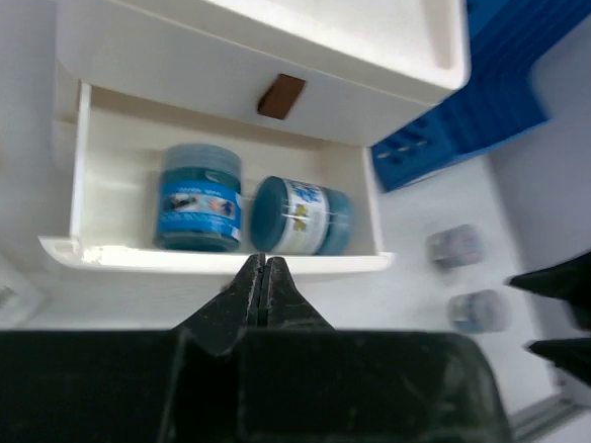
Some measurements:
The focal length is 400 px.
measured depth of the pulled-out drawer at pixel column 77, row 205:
0.224 m
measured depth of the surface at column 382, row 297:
0.536 m
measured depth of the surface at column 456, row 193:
0.702 m
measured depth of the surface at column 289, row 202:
0.313 m
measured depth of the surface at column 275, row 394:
0.032 m
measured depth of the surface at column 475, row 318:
0.566 m
